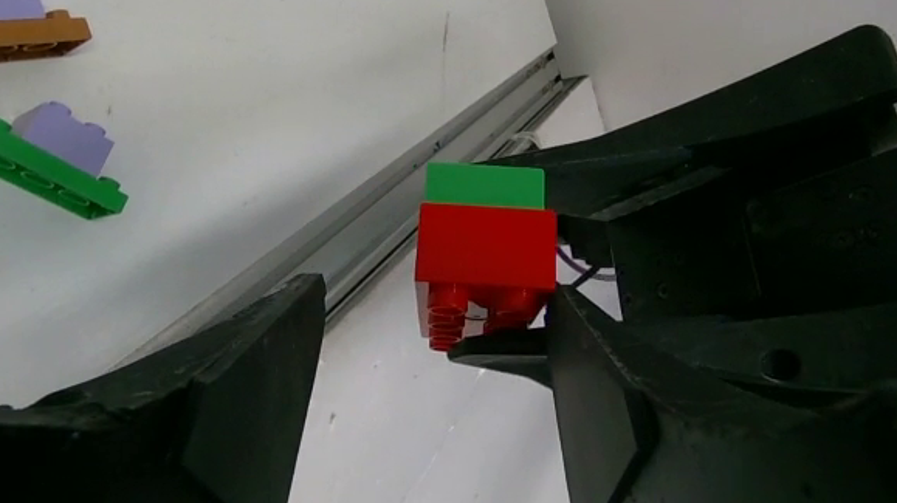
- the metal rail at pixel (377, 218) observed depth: 46.6 centimetres
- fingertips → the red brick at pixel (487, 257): 1.9 centimetres
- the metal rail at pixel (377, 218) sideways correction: Left: 5.6 centimetres
